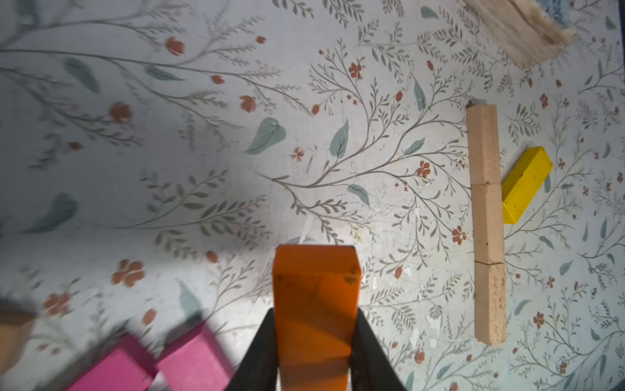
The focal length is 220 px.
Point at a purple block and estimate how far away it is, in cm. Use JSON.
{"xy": [194, 365], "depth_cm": 13.3}
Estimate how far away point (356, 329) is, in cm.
7.9
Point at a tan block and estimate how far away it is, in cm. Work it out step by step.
Pixel: (491, 331)
Edges: (475, 303), (505, 303)
Span in pixels = 505 - 475 = 30 px
Real span ≈ 2.9 cm
Distance from the camera = focal length × real span / span in pixels = 220 × 2.9 / 30 = 21.3 cm
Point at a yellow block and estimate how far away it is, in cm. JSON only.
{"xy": [526, 178], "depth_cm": 23.4}
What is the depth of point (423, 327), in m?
0.21
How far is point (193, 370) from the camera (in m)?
0.13
